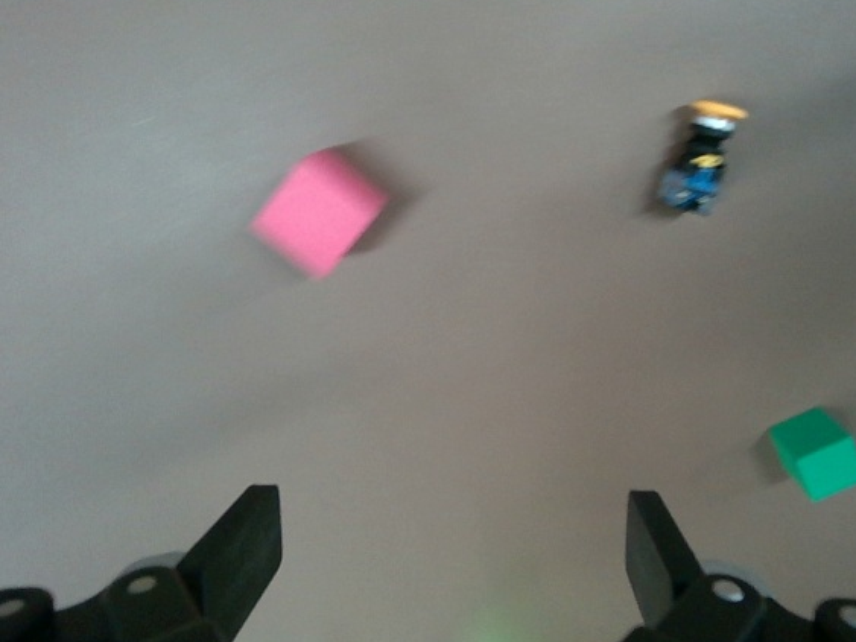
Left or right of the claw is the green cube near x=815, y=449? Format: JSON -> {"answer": "right"}
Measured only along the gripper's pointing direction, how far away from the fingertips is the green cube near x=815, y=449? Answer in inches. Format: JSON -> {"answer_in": 12.4}
